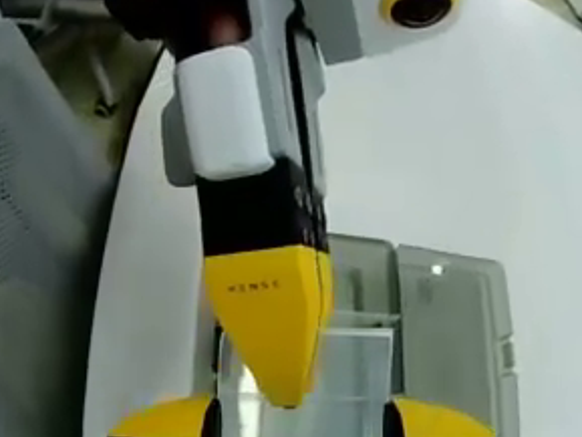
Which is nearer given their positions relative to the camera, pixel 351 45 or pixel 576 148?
pixel 351 45

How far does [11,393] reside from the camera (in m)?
0.198

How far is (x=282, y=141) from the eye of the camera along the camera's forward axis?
0.332 ft

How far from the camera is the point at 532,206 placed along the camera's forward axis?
0.422m

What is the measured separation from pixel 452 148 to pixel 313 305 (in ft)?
1.194

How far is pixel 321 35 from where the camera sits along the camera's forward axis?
14.5 cm

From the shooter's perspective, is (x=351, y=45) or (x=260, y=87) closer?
(x=260, y=87)

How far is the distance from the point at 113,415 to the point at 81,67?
4.046ft

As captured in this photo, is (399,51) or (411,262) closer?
(411,262)

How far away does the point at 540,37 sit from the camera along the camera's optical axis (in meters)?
0.639

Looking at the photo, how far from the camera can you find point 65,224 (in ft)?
0.852

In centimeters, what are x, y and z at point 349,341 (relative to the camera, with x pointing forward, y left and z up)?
(29.6, -4.2, -8.9)

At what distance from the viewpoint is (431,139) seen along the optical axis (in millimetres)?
413

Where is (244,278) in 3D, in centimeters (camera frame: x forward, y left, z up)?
(10.6, 1.2, -1.5)

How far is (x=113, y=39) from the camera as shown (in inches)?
48.02

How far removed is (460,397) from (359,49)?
0.255 metres

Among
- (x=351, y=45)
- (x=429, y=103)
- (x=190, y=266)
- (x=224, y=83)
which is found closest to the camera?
(x=224, y=83)

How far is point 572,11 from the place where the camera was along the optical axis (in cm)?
284.5

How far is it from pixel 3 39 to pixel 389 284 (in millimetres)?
280

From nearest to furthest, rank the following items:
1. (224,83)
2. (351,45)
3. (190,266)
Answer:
1. (224,83)
2. (351,45)
3. (190,266)

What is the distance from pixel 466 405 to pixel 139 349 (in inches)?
9.28

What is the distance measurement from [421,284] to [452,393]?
8.6 centimetres

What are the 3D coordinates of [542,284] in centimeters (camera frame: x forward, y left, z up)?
(37.8, -25.7, -6.9)
